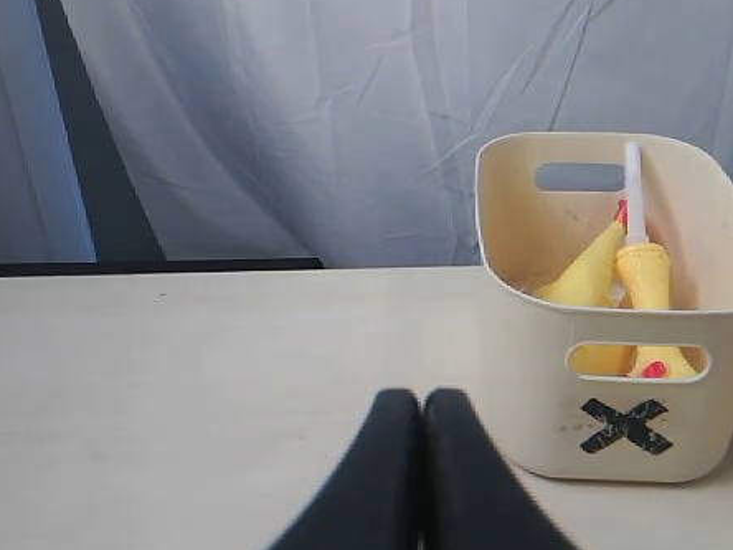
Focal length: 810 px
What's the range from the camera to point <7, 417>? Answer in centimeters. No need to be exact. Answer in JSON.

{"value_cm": 59}

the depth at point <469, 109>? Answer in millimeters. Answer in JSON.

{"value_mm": 807}

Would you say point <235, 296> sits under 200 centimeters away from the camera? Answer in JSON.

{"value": true}

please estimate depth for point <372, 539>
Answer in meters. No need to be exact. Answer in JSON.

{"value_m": 0.08}

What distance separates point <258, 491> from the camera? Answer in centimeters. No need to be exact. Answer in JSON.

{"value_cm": 53}

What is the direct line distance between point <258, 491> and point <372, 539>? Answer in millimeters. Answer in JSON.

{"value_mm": 465}

